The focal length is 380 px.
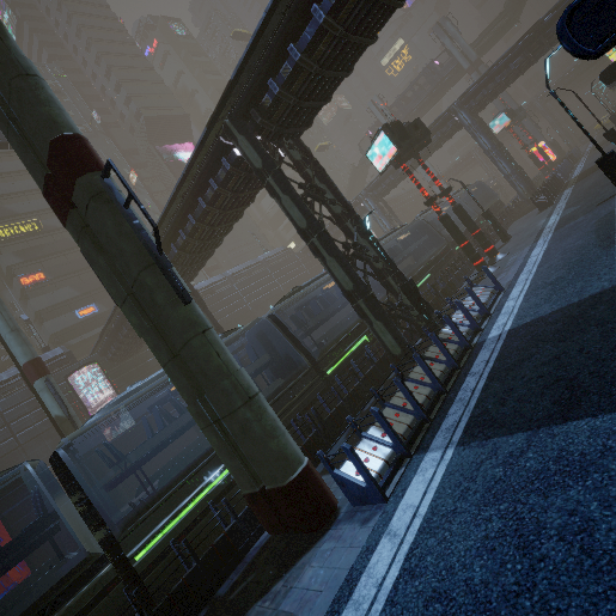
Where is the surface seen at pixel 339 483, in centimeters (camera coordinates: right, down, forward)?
(63, 359, 819)

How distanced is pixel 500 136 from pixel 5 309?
87058mm

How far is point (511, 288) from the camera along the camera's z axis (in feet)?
48.8

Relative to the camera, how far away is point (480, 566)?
4.97 meters

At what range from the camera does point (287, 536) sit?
8961 mm

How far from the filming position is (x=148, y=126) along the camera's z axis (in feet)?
198

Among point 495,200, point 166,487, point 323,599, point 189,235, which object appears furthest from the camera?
point 495,200

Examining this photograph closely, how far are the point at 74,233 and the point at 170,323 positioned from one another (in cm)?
371

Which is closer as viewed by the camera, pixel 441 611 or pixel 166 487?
pixel 441 611

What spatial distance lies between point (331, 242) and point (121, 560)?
11.3m

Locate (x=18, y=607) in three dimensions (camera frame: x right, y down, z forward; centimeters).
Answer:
(-571, 585, 789)

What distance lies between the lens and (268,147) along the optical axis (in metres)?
16.1

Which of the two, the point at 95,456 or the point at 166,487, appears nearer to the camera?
the point at 166,487

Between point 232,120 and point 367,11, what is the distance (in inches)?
242

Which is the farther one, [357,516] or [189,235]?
[189,235]

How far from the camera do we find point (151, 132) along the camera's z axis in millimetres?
60790

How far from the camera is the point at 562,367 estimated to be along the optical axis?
301 inches

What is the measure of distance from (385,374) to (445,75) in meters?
58.3

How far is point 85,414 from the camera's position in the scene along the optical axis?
30.9 metres

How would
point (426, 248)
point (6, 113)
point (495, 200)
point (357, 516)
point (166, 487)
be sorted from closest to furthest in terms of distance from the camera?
1. point (357, 516)
2. point (6, 113)
3. point (166, 487)
4. point (426, 248)
5. point (495, 200)

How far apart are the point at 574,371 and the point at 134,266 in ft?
29.5

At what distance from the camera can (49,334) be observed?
40.5 metres

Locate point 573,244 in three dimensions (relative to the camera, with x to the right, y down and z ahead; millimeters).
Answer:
(10160, -2478, 14696)
